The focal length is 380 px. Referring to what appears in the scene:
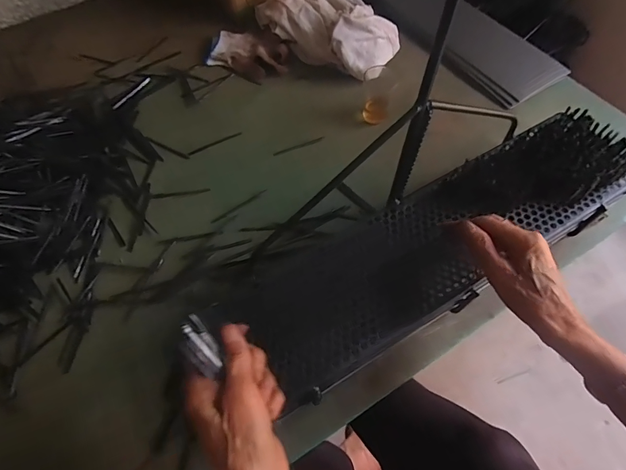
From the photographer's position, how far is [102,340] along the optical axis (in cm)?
49.7

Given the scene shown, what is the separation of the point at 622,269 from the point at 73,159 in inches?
57.99

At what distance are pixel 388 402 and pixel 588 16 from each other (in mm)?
1623

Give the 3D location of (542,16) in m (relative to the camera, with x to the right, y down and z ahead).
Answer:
(0.641, -0.609, 1.052)

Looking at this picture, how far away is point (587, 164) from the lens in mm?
463

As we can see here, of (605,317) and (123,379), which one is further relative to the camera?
(605,317)

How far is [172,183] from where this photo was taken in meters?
0.614

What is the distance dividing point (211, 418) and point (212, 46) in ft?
2.368

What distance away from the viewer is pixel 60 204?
1.954 ft

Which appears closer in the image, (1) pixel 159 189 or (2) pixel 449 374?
(1) pixel 159 189

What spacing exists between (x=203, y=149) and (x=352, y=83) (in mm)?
312

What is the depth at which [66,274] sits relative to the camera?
1.746 feet

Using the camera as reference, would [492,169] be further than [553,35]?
No

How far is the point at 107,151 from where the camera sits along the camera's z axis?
63.2 centimetres

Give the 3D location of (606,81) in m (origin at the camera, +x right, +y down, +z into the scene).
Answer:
(1.189, -0.622, 1.523)

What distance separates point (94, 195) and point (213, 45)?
15.37 inches

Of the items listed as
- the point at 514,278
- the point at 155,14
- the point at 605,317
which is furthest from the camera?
the point at 605,317

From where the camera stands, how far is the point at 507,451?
46.7 cm

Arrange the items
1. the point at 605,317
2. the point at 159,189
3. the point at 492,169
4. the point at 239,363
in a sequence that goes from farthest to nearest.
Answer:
the point at 605,317, the point at 159,189, the point at 492,169, the point at 239,363

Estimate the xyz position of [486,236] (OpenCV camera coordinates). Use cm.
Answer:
(17.1, 0.1, 37.2)

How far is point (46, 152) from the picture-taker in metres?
0.601

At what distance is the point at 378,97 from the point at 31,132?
577mm

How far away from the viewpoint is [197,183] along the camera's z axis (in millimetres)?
615
